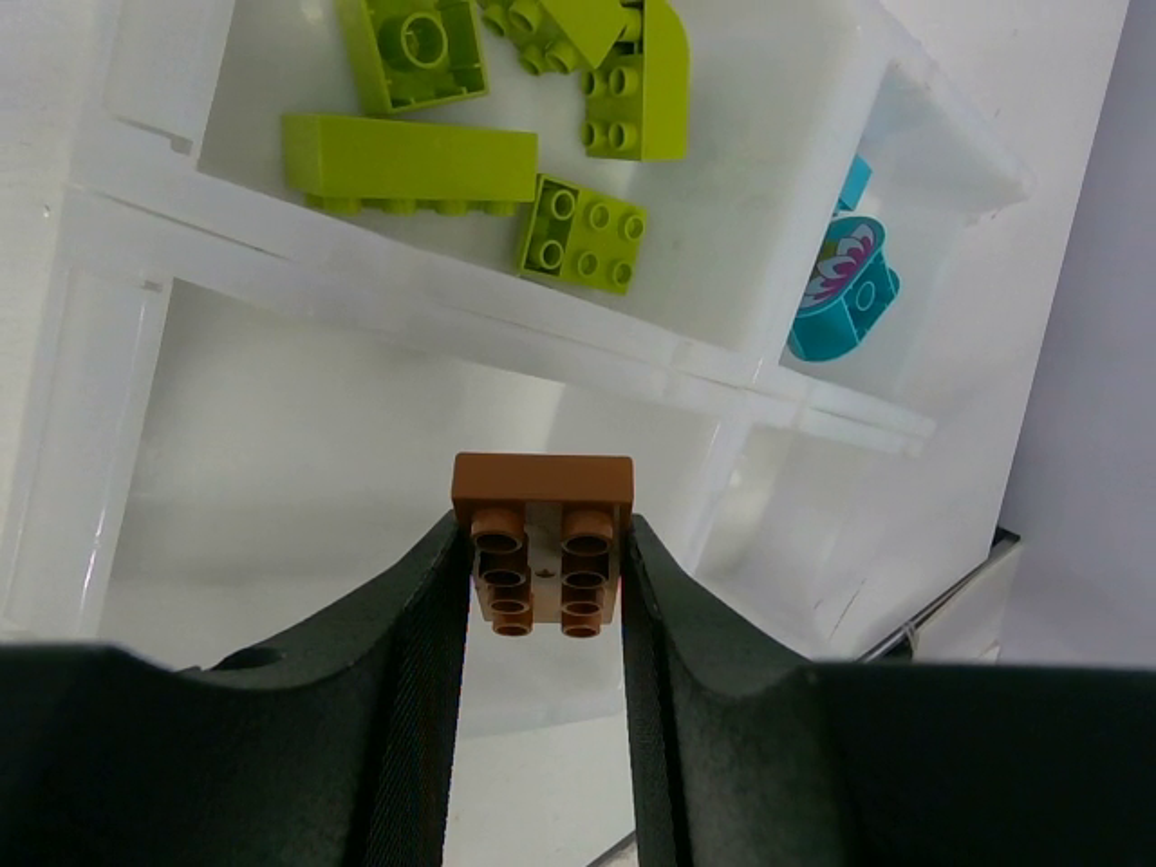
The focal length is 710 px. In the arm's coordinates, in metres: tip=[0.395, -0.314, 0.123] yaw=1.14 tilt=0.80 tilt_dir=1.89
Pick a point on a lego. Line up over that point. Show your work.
Lego: pixel (400, 167)
Going straight down, the gripper lands at: (547, 521)
Offset right in the picture ≈ 0.005 m, ignoring height (the point only appears left of the landing spot because of the viewpoint)
Offset up in the picture ≈ 0.070 m
Picture right, in the arm's axes = (cos(yaw), sin(yaw)) = (cos(1.14), sin(1.14)) = (0.418, 0.909)
Picture up, in the arm's axes = (-sin(yaw), cos(yaw)) = (-0.909, 0.418)
Move = offset right × picture right + offset up × picture up = 0.005 × (0.418, 0.909) + 0.070 × (-0.909, 0.418) = (-0.062, 0.034) m
Goal = tip + move = (0.395, -0.314) + (-0.062, 0.034) = (0.333, -0.280) m
Distance to move = √((-0.062)² + 0.034²) = 0.071 m
Lined up already (within 0.02 m)? 0.071 ≥ 0.02, so no
